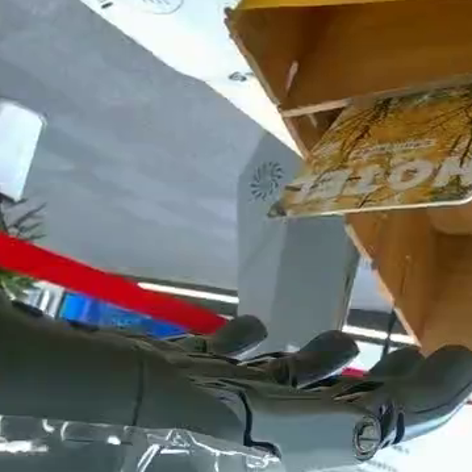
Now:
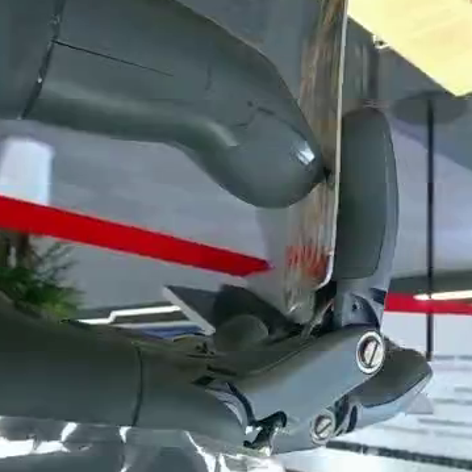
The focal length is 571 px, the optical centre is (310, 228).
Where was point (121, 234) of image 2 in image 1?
[100, 282]
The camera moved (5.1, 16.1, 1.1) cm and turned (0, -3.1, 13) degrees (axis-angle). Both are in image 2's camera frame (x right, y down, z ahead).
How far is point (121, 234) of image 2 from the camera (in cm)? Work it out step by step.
Match in image 1: (100, 282)
Lens distortion: small
Without the rotation = (100, 282) rotated by (0, 3.1, -13) degrees = (151, 323)
Disparity in y = 323 - 234 = 89 px
Pixels from centre = 323 - 228 = 95 px
Depth = (focal length * move down - pixels from centre * move ahead) / disparity = (571 * 16.1 - 95 * 1.1) / 89 = (9193.1 - 104.5) / 89 = 9088.6 / 89 = 102.1 cm
